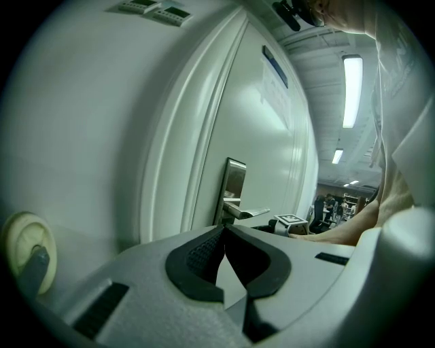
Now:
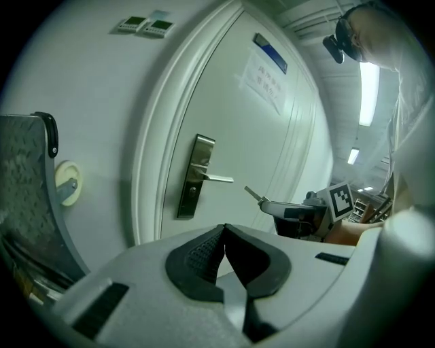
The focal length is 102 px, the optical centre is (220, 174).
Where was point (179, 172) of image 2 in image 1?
[206, 213]
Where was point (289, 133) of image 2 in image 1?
[294, 146]
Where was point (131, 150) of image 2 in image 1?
[133, 192]
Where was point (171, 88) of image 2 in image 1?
[198, 89]
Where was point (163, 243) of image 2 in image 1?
on the gripper
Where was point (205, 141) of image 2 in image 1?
[237, 165]
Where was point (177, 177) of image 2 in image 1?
[204, 219]
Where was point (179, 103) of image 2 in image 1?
[206, 114]
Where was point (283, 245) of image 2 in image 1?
on the gripper
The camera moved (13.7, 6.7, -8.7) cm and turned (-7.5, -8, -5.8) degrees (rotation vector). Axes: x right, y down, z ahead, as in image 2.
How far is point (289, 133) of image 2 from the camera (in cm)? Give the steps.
In image 1: (294, 146)
Lens distortion: too large to triangulate
Depth by eye ~ 56.7 cm
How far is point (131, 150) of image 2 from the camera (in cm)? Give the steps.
In image 1: (133, 192)
Lens distortion: too large to triangulate
Depth by eye ~ 23.7 cm
